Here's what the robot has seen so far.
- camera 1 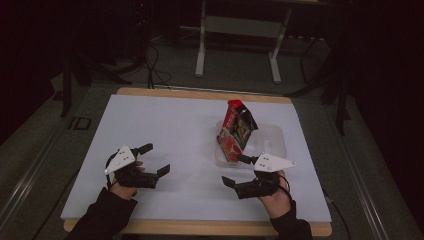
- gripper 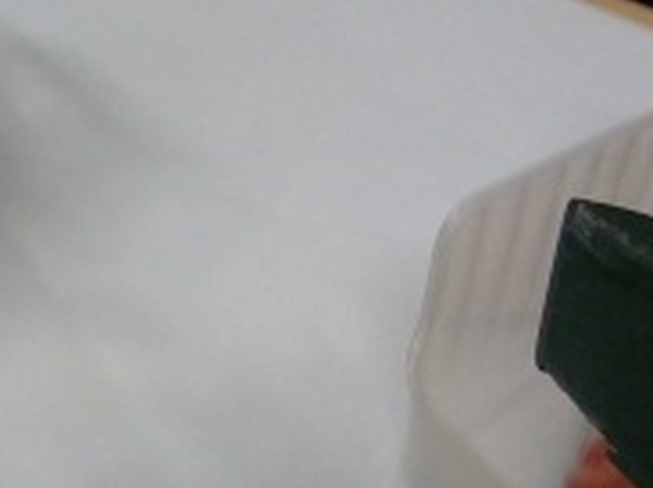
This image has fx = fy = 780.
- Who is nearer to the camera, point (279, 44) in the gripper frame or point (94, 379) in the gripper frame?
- point (94, 379) in the gripper frame
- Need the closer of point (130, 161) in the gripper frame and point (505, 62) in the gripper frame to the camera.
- point (130, 161) in the gripper frame
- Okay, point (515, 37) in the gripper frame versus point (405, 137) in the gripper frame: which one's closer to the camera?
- point (405, 137) in the gripper frame
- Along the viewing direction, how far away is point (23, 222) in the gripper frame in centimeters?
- ~32.0cm
